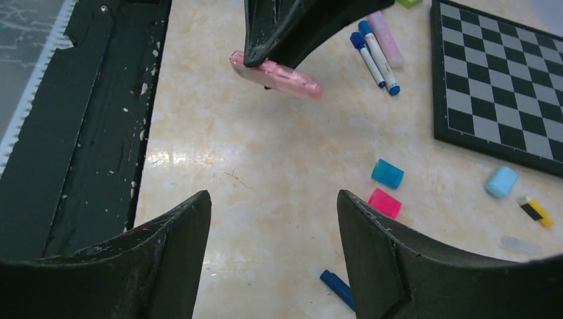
Operator: Please tell me the depth of the pink pen at [275, 74] as seen from the camera. Round it.
Robot: 20 centimetres
Operator: Figure out whether the point at [411, 242] or the point at [34, 213] is nearer the camera.
Robot: The point at [411, 242]
Operator: Tell me the distance from the camera to the point at [486, 304]. Round it.
Robot: 5 centimetres
Operator: Is the point at [337, 248] at less than 13 centimetres from the camera?
Robot: No
Operator: Which is nearer in depth, the point at [103, 158] or the point at [486, 14]?
Robot: The point at [103, 158]
Operator: Between the point at [486, 14] and the pink pen at [275, 74], how far is it? Round it.
Robot: 53 centimetres
